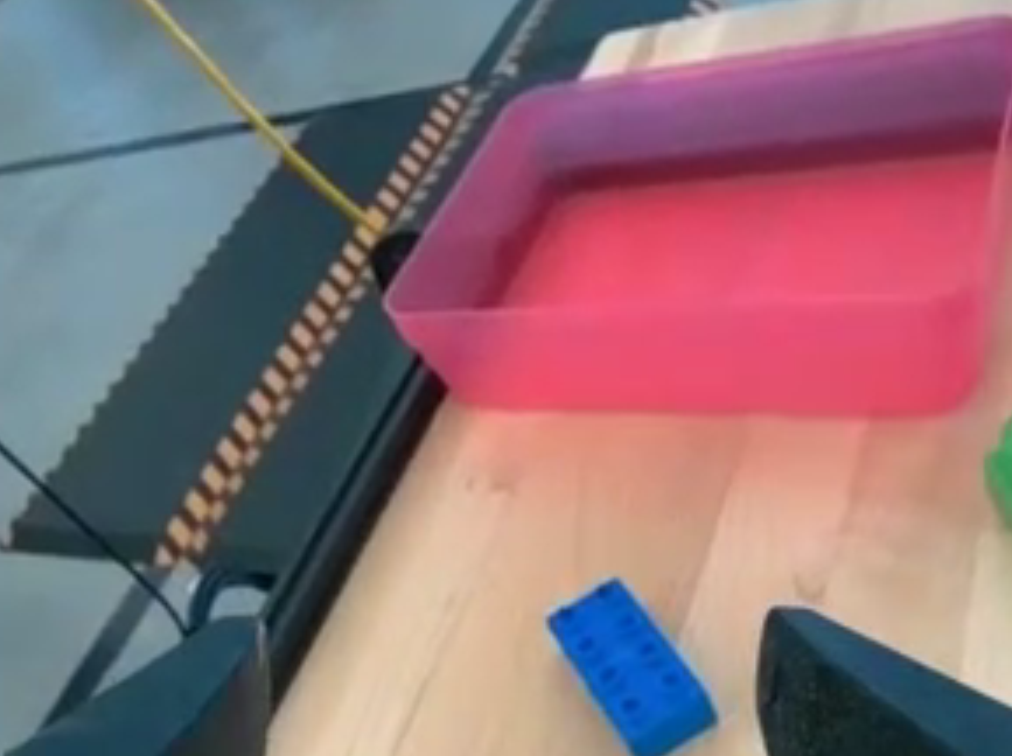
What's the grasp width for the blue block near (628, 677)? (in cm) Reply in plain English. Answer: The blue block near (628, 677) measures 3.5 centimetres across.
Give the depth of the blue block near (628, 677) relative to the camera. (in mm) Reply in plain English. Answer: In camera coordinates, the blue block near (628, 677) has a depth of 390 millimetres.
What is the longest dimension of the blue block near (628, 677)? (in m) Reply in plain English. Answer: Measured along its longest side, the blue block near (628, 677) is about 0.065 metres.
